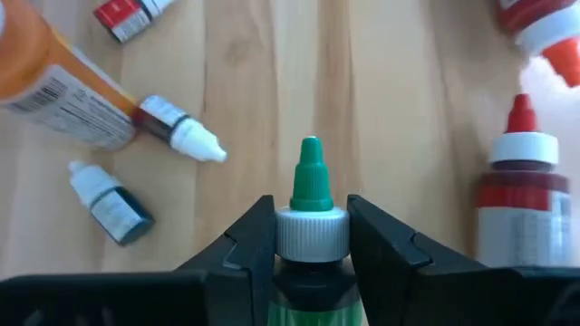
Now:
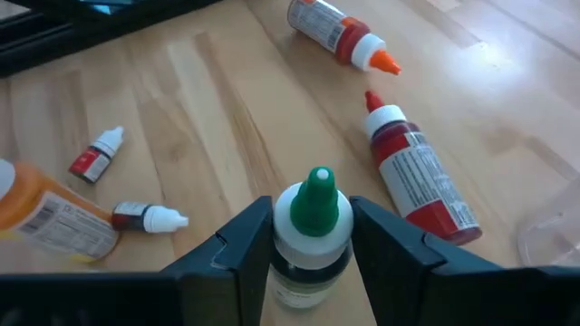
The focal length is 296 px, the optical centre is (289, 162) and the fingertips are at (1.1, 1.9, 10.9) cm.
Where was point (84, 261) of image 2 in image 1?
[89, 147]
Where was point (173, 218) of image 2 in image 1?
[209, 148]
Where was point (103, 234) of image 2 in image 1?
[118, 130]
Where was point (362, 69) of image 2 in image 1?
[528, 54]
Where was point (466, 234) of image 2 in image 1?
out of view
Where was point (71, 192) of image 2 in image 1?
[89, 67]
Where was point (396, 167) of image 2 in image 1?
[515, 229]
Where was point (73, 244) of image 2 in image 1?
[79, 135]
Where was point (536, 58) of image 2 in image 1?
out of view
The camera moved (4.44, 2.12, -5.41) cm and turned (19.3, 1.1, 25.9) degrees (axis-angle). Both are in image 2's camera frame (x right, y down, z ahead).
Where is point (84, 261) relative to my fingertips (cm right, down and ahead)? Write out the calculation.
Same point in image 1: (89, 147)
Lens distortion: small
Corrected for the turn = (89, 147) rotated by (-19.3, -1.1, -25.9) degrees = (100, 349)
Shift in y = 349 − 261 = 88 px
Pixels from centre = 349 − 162 = 187 px
Depth = (focal length × move down − pixels from centre × move ahead) / shift = (296 × 2.12 − 187 × (-5.41)) / 88 = (627.52 − (-1011.67)) / 88 = 1639.19 / 88 = 18.6 cm
Right of the camera = (x − centre x) × depth / focal length = (84 − 289) × 18.6 / 296 = -12.9 cm
Down from the camera = (y − centre y) × depth / focal length = (261 − 162) × 18.6 / 296 = 6.2 cm
From the fingertips = (right, down, depth) − fingertips = (-12.9, 6.2, 18.6) − (1.1, 1.9, 10.9) = (-14.0, 4.3, 7.7) cm
If I closed now, would that point be between the fingertips? no
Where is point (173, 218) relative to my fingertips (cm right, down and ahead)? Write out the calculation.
Same point in image 1: (209, 148)
Lens distortion: small
Corrected for the turn = (209, 148) rotated by (-19.3, -1.1, -25.9) degrees = (223, 288)
Shift in y = 288 − 218 = 70 px
Pixels from centre = 288 − 162 = 126 px
Depth = (focal length × move down − pixels from centre × move ahead) / shift = (296 × 2.12 − 126 × (-5.41)) / 70 = (627.52 − (-681.66)) / 70 = 1309.18 / 70 = 18.7 cm
Right of the camera = (x − centre x) × depth / focal length = (173 − 289) × 18.7 / 296 = -7.3 cm
Down from the camera = (y − centre y) × depth / focal length = (218 − 162) × 18.7 / 296 = 3.5 cm
From the fingertips = (right, down, depth) − fingertips = (-7.3, 3.5, 18.7) − (1.1, 1.9, 10.9) = (-8.4, 1.6, 7.8) cm
If I closed now, would that point be between the fingertips? no
